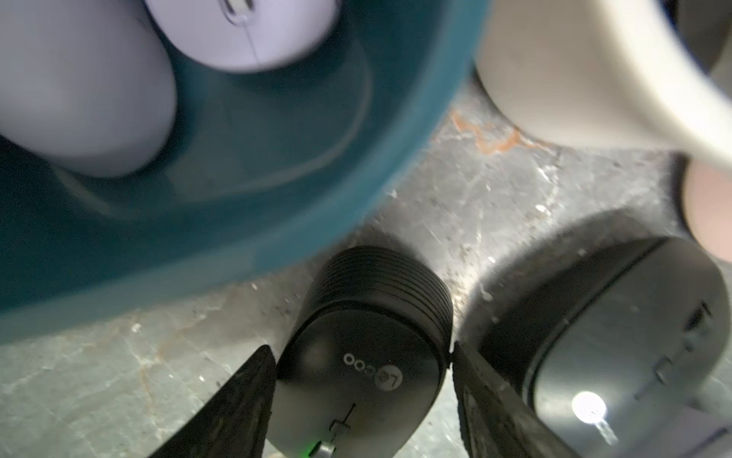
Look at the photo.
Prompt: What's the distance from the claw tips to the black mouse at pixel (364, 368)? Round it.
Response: 1 centimeter.

